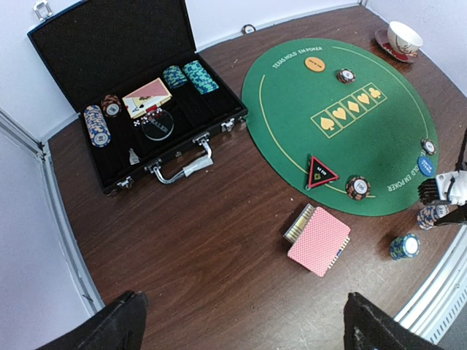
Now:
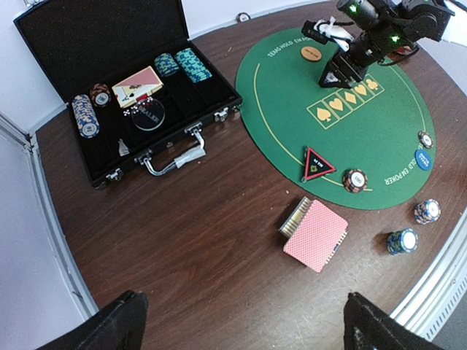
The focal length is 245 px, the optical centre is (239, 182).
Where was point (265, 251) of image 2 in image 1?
[270, 257]
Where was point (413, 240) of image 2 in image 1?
[415, 246]
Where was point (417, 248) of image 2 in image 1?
[420, 253]
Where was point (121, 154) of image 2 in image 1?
[131, 163]
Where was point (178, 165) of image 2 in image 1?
[186, 174]
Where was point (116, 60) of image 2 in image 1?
[126, 72]
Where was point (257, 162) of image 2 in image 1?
[263, 171]
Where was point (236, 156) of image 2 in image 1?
[242, 165]
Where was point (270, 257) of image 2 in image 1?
[275, 262]
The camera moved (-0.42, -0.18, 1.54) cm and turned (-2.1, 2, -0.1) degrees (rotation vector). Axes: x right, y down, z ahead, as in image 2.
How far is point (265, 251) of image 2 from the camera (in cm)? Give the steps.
Same point in image 1: (270, 257)
Lens distortion: small
Without the rotation = (270, 257) rotated by (2.1, -2, 0.1) degrees = (261, 247)
Parallax in x = 261 - 265 = -4 px, too small to triangulate
Estimated depth: about 36.1 cm
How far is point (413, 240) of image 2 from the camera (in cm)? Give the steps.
Same point in image 1: (415, 246)
Lens distortion: too large to triangulate
Estimated depth: about 32.8 cm
